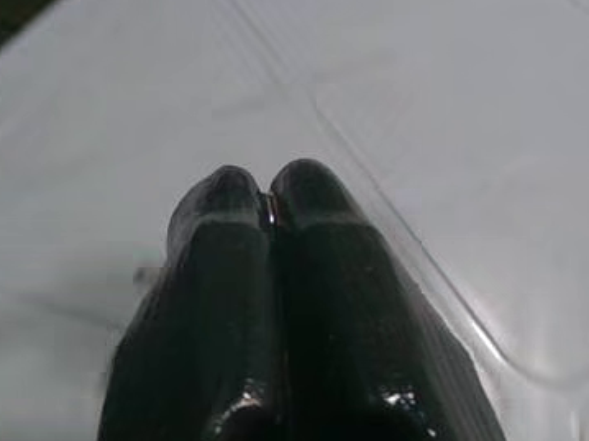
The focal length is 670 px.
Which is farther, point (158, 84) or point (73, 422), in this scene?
point (158, 84)

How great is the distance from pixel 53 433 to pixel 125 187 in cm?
6.4

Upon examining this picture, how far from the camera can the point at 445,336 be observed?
7.3 cm

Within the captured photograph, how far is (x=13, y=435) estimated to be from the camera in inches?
4.64

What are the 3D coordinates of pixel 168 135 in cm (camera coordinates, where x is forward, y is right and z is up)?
(17.9, -3.5, 2.3)

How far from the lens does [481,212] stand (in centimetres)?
16.5

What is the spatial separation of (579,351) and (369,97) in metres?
0.089

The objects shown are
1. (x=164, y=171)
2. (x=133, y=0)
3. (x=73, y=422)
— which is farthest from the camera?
(x=133, y=0)

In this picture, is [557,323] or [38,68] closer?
[557,323]

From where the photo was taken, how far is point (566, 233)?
16.2 cm

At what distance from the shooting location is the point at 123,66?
20.1 cm

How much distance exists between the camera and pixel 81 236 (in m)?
0.151

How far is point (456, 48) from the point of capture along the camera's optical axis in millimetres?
217

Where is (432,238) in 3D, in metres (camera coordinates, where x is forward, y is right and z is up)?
(0.158, 0.031, -0.004)

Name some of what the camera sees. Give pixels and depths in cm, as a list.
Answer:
- tabletop (474, 17): 23.2 cm

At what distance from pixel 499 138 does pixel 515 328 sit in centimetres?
6.1

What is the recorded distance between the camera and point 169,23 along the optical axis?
0.222 meters

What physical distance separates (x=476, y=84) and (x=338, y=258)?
147 millimetres
